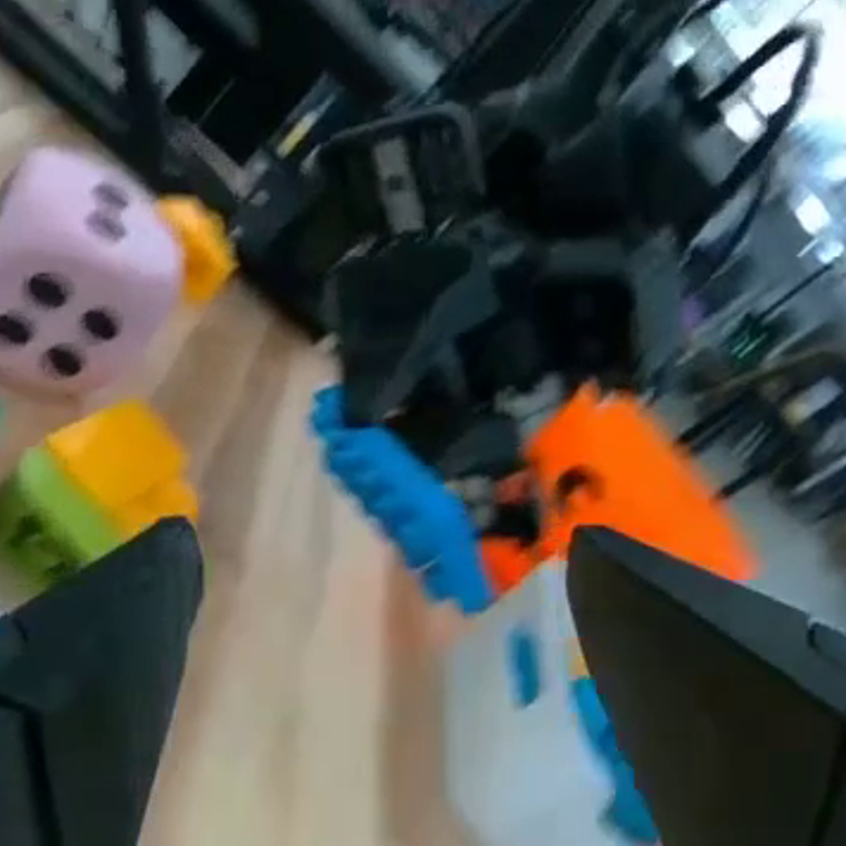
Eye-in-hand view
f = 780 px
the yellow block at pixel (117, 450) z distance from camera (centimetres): 31.1
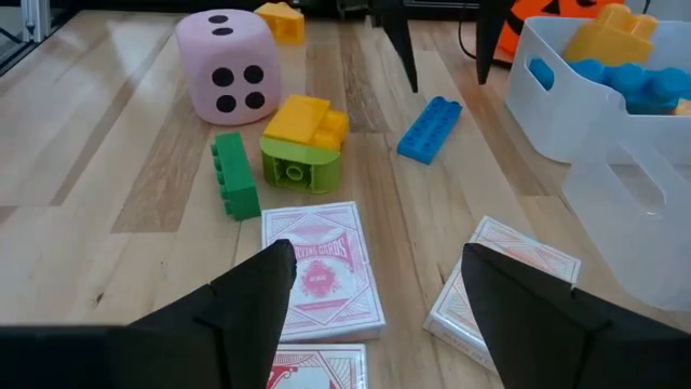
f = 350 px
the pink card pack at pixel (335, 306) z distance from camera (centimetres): 19.6
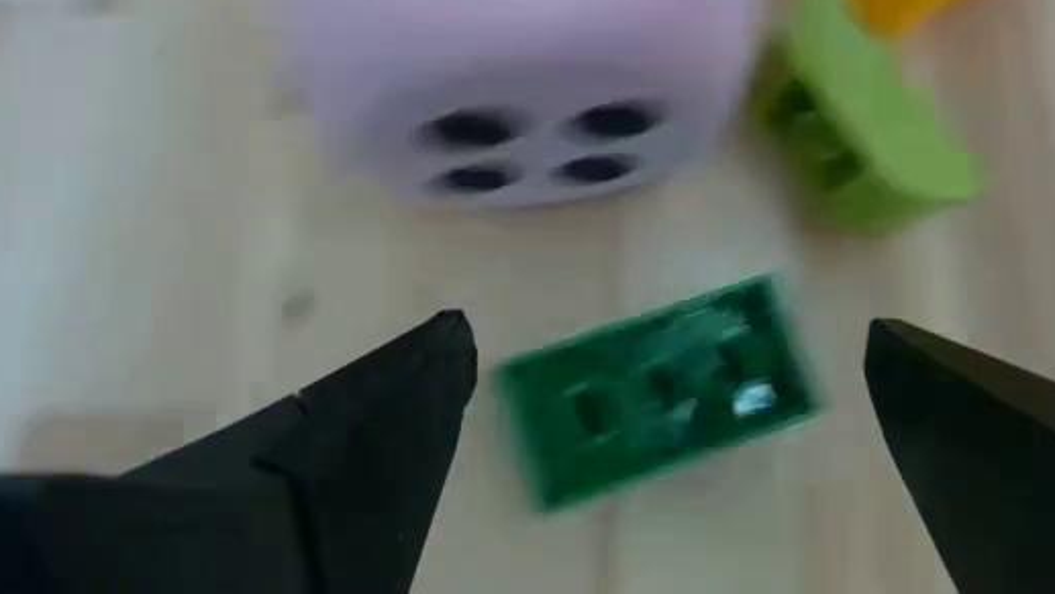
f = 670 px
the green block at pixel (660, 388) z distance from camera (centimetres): 13.9
